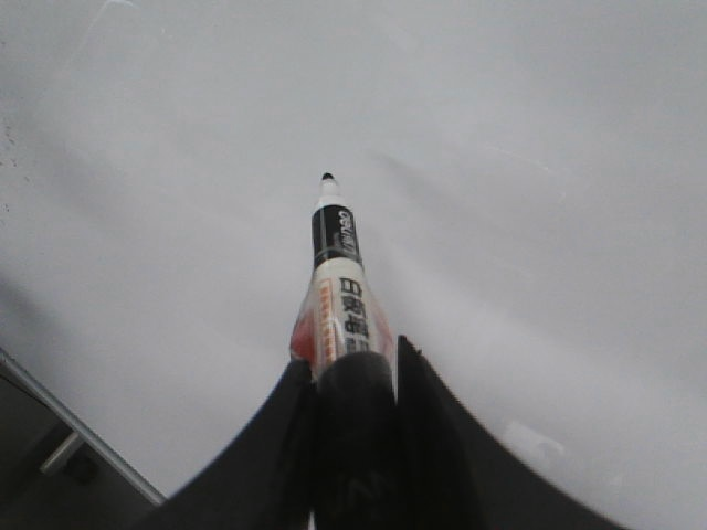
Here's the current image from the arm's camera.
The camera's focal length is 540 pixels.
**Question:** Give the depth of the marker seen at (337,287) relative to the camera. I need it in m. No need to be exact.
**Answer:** 0.14 meters.

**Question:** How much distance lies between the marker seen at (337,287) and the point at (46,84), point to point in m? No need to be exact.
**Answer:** 0.35 meters.

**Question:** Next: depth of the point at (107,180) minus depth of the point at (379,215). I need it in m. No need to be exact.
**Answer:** 0.10 meters.

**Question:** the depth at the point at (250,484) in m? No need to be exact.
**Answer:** 0.07 meters.

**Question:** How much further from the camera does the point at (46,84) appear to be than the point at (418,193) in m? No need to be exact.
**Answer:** 0.13 meters.

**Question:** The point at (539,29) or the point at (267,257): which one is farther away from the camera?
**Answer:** The point at (267,257).

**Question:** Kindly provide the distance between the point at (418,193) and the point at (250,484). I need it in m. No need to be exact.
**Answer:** 0.21 meters.

